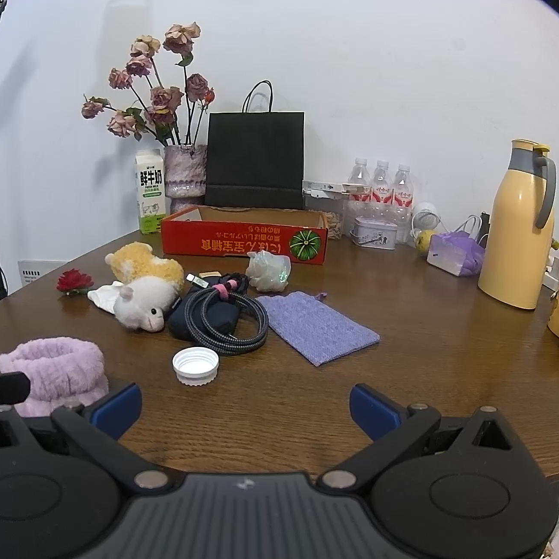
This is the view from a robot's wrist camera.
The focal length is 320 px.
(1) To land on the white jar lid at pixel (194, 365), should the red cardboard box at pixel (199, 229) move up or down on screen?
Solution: down
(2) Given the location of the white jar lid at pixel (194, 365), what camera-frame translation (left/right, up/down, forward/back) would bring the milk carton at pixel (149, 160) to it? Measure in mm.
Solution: right by 217 millimetres, down by 451 millimetres and back by 489 millimetres
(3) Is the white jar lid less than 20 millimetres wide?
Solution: no
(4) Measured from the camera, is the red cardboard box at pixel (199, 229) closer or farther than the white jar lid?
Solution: farther
